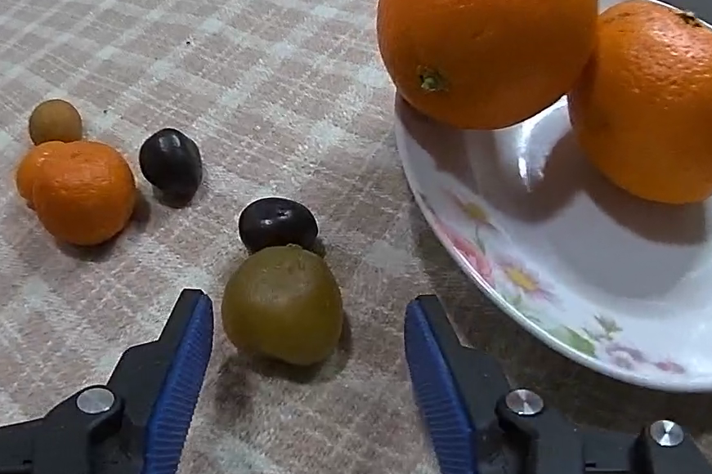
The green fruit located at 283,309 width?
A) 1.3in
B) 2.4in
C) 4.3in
A
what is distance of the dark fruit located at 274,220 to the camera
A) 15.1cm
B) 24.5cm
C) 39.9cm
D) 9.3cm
A
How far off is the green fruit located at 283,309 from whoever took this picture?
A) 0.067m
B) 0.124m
B
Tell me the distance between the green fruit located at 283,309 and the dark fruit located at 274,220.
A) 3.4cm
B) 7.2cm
A
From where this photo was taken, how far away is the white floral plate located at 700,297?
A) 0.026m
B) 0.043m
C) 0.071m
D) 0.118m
D
